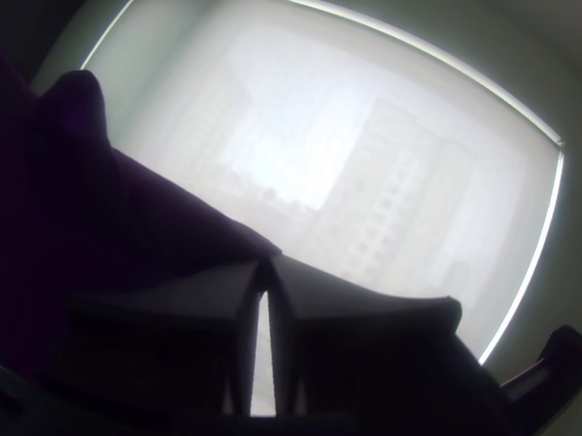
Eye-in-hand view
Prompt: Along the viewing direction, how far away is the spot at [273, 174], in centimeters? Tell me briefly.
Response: The spot at [273, 174] lies at roughly 76.6 cm from the camera.

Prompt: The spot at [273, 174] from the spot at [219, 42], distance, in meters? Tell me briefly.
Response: Going straight from the spot at [273, 174] to the spot at [219, 42] covers 0.513 m.

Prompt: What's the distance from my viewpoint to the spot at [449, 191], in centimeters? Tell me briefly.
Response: The range from the camera to the spot at [449, 191] is 69.4 cm.

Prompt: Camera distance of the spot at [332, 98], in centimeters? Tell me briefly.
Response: The spot at [332, 98] has a depth from the camera of 73.9 cm.

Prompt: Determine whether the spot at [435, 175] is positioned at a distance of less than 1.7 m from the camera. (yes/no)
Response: yes

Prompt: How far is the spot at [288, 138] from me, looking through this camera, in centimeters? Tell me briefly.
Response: Looking through the camera, the spot at [288, 138] is about 75.9 cm away.

